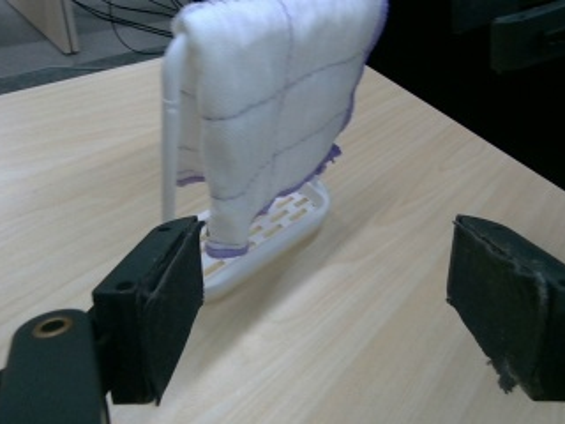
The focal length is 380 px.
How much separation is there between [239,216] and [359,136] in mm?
298

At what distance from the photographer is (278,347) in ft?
0.891

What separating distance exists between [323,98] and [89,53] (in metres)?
1.629

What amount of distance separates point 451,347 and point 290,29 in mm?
264

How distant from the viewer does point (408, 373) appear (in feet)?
0.912

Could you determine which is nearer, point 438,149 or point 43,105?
point 43,105

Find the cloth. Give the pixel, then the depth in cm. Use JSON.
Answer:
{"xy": [276, 113], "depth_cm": 19.6}

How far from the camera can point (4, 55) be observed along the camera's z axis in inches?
56.02

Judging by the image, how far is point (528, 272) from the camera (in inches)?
2.70

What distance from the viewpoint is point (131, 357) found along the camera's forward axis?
6.7cm

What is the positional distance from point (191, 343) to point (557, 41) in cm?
26.8

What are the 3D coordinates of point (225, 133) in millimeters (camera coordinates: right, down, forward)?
(-26, -35, 173)

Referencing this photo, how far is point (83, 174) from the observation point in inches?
13.34

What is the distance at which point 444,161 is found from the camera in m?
0.470

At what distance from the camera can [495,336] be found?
0.256 ft

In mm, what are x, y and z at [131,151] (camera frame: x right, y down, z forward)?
(-143, -58, 369)

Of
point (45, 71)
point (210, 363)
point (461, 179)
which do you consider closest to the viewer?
point (210, 363)
